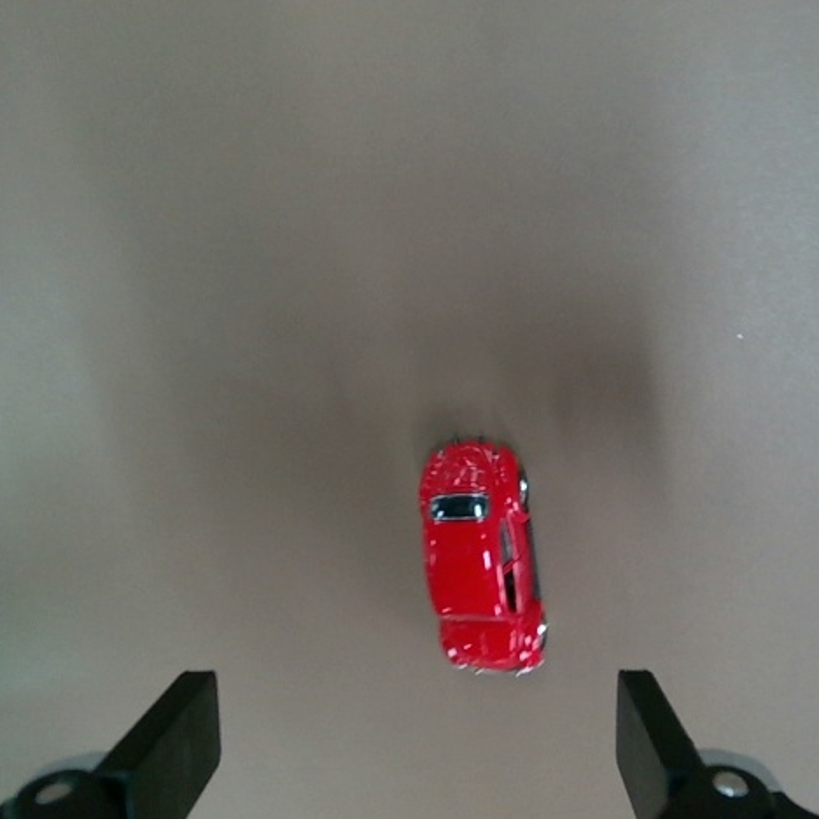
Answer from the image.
<question>To grasp the toy, what opening width is needed? Measure in cm.</question>
<answer>3.7 cm</answer>
<question>i need the depth for the toy
Measure in cm.</question>
<answer>22.8 cm</answer>
<question>Along its longest axis, how long is the toy? Measure in cm.</question>
<answer>8.5 cm</answer>
